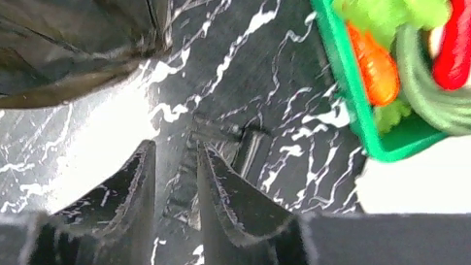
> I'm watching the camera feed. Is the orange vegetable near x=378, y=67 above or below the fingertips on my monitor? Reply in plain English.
The orange vegetable near x=378, y=67 appears above the fingertips in the picture.
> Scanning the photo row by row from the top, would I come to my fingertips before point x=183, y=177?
Yes.
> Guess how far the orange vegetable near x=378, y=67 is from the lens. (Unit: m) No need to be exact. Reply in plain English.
It's about 0.33 metres away.
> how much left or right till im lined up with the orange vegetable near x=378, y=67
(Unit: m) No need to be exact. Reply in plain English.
It comes to 0.17 metres to the right.
